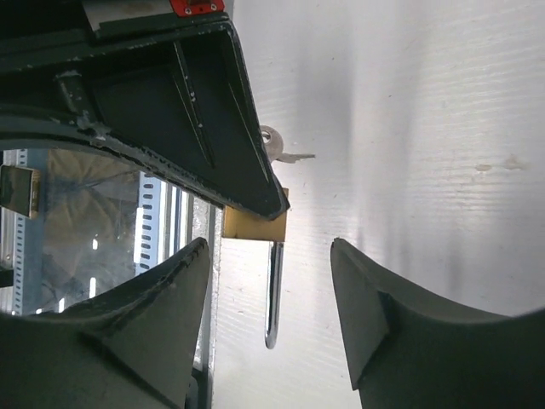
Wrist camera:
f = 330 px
1. From this vantage point, how far off is pixel (417, 320)? (in inches) Just the number.
2.5
2. Of pixel (169, 384) and pixel (326, 48), which is a longer way from the camera?
pixel (326, 48)
3. Is pixel (383, 254) at less than 4 inches from the camera?
no
4. What's the distance to pixel (527, 213) from the camera position? (in inches) Just the number.
6.5
5. Do you think pixel (174, 54) or pixel (383, 355) is closer to the camera?
pixel (383, 355)
6. If you stretched a string from pixel (383, 254) straight to pixel (174, 54), how long would it be? (in inches) Just the number.
6.3
